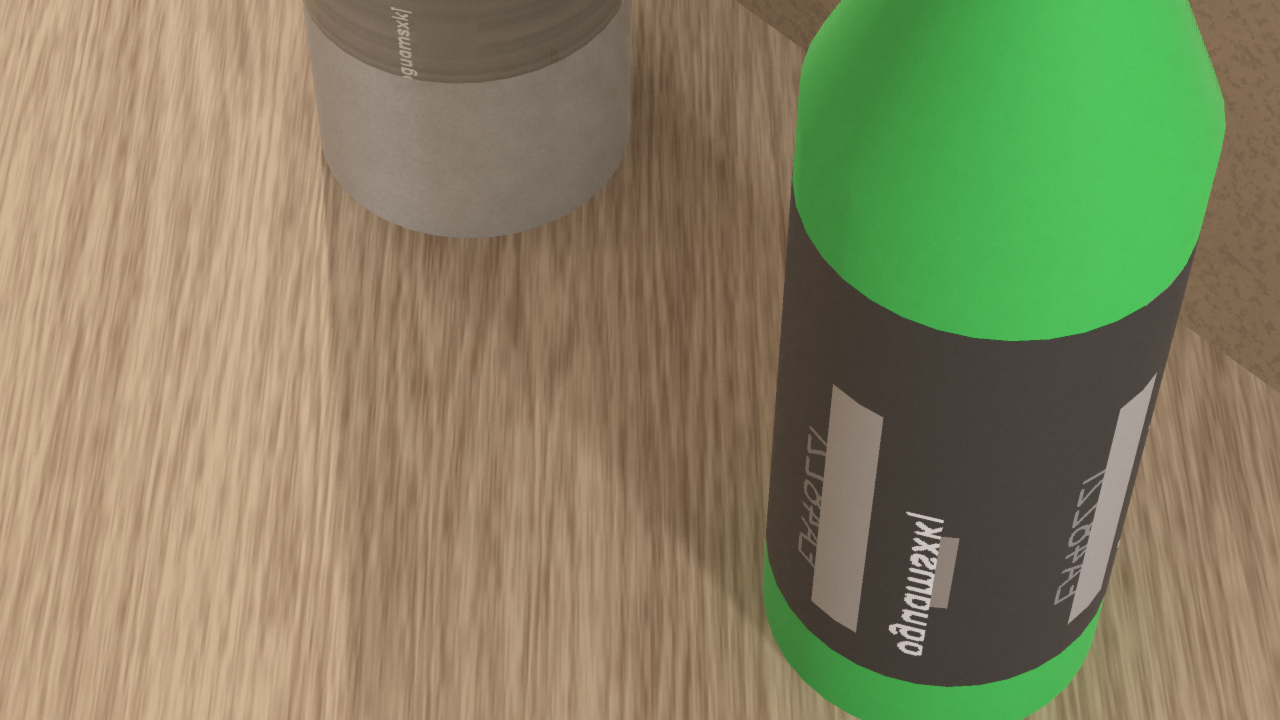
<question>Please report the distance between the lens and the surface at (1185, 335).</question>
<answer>45.0 centimetres</answer>
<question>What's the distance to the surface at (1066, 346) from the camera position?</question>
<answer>32.3 centimetres</answer>
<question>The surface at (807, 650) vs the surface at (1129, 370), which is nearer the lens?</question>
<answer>the surface at (1129, 370)</answer>
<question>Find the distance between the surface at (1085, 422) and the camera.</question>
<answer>33.8 centimetres</answer>
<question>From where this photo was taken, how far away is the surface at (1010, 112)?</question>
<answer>30.0 centimetres</answer>
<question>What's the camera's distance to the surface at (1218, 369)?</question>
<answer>44.5 centimetres</answer>
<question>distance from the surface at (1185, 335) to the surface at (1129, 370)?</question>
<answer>12.0 centimetres</answer>
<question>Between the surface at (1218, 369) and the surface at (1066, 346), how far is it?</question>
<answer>13.1 centimetres</answer>
